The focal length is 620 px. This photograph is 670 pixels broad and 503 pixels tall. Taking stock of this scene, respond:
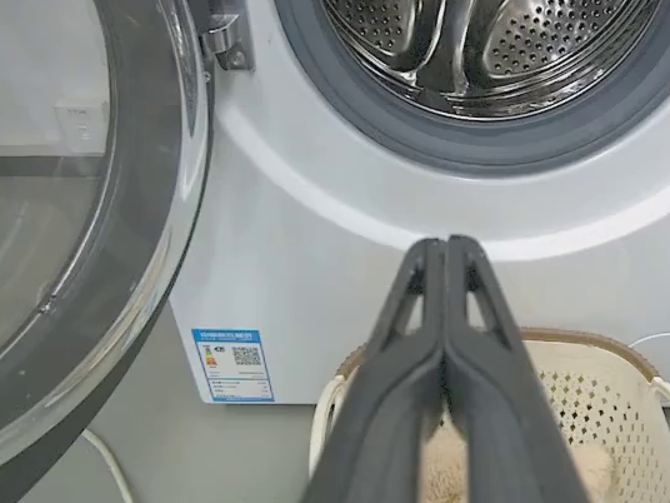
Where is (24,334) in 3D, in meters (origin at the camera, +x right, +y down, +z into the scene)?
(-0.165, 0.044, 0.369)

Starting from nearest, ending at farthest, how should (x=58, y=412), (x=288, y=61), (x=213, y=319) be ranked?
(x=58, y=412) → (x=288, y=61) → (x=213, y=319)

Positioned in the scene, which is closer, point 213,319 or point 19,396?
point 19,396

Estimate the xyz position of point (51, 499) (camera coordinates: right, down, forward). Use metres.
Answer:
(-0.281, 0.250, 0.690)

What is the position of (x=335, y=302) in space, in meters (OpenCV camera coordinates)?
(0.001, 0.049, 0.604)

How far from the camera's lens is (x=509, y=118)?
0.517m

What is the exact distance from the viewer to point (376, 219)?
0.559m

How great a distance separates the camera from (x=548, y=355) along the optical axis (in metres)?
0.583

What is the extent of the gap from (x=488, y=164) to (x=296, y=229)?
17.8 cm

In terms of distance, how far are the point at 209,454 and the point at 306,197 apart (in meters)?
0.328

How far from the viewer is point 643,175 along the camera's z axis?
48.6 centimetres

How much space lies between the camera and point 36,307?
377 millimetres

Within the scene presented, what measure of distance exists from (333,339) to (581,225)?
0.270 meters

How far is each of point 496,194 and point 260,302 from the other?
25.0 cm

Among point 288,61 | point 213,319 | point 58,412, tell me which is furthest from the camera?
point 213,319

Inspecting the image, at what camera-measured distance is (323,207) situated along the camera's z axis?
54.8cm

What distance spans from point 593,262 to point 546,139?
124 millimetres

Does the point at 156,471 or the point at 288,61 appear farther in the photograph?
the point at 156,471

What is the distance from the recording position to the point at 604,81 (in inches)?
18.64

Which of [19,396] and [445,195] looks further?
[445,195]

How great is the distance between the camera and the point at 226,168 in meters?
0.532

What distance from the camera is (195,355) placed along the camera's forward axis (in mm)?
676
